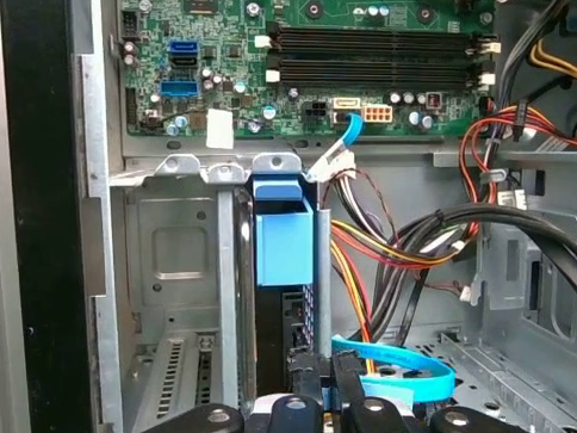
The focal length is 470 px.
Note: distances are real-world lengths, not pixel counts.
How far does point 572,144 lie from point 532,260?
0.325 ft

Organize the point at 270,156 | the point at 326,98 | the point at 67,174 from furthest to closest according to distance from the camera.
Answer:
the point at 326,98 > the point at 270,156 > the point at 67,174

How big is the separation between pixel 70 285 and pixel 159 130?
170 mm

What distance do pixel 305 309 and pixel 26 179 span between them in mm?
108

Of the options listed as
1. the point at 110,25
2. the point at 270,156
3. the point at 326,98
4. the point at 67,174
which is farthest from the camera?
the point at 326,98

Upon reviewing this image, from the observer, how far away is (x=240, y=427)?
107 mm

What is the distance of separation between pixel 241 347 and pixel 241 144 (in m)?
0.167

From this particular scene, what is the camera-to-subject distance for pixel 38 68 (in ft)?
0.457

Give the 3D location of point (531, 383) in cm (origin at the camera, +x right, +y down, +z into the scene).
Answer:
(15.1, 10.4, 29.6)

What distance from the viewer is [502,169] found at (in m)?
0.305

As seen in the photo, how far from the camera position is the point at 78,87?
0.147 metres

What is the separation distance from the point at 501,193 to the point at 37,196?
27.6 cm

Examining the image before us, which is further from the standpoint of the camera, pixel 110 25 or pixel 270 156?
pixel 110 25

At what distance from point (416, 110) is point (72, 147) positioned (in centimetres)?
24.3

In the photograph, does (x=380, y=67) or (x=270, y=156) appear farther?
(x=380, y=67)

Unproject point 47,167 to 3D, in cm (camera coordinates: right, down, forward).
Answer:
(-7.4, -1.5, 14.3)

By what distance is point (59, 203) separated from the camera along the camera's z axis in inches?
5.72

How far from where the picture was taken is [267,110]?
306mm

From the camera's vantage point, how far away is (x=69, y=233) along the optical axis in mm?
147

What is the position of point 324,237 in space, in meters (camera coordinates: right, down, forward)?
(0.014, 0.008, 0.187)

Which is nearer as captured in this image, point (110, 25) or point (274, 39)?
point (110, 25)

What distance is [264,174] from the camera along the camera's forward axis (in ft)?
0.563

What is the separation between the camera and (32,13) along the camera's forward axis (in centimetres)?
13.7
